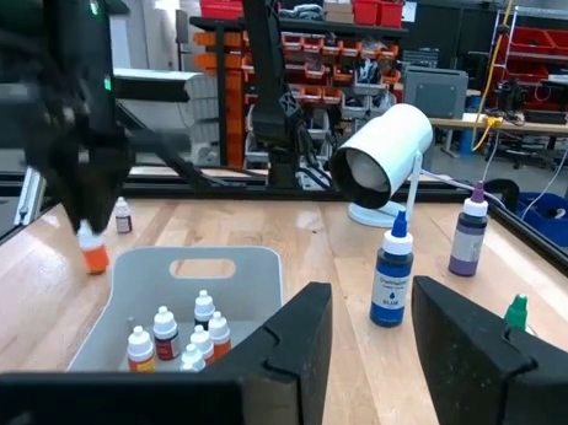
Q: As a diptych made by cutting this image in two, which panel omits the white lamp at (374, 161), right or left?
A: left
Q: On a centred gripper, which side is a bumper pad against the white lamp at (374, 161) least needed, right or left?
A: left
